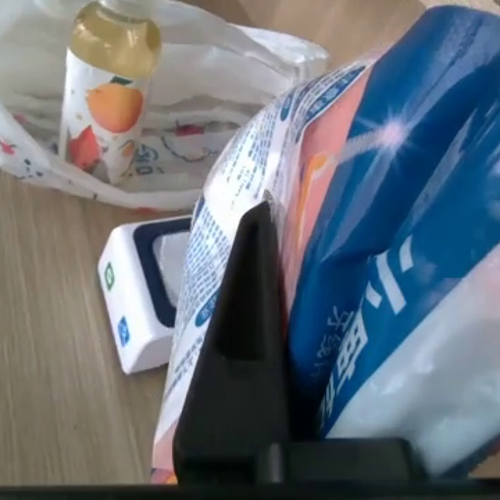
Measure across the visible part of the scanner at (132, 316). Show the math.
True span ≈ 10.7 cm
Edge pixels: (123, 370), (148, 221)
Apparent span = √((148 − 123)² + (370 − 221)²) = 151 px
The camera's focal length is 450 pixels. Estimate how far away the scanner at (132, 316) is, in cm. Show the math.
Depth = focal length × true span ÷ apparent span = 450 × 10.7 ÷ 151 = 31.9 cm
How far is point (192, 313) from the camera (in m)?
0.121
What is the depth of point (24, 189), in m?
0.381
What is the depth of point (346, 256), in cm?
6.4
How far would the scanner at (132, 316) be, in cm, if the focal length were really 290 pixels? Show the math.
Depth = focal length × true span ÷ apparent span = 290 × 10.7 ÷ 151 = 20.5 cm
